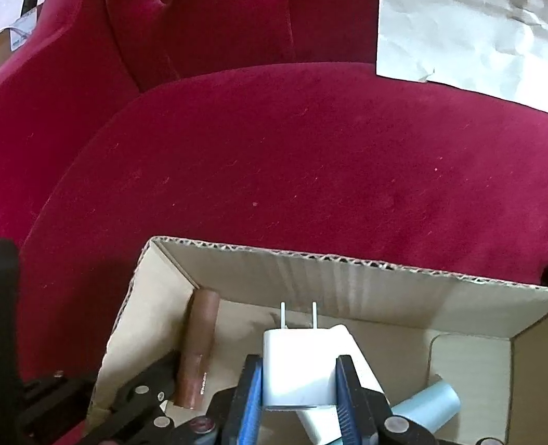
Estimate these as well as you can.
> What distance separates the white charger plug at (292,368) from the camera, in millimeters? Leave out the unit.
107
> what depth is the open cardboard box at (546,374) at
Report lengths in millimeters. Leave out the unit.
98
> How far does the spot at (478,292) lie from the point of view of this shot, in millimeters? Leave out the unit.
118
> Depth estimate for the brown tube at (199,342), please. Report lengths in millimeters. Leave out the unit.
173
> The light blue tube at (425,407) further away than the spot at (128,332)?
No
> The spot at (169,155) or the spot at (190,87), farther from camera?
spot at (190,87)
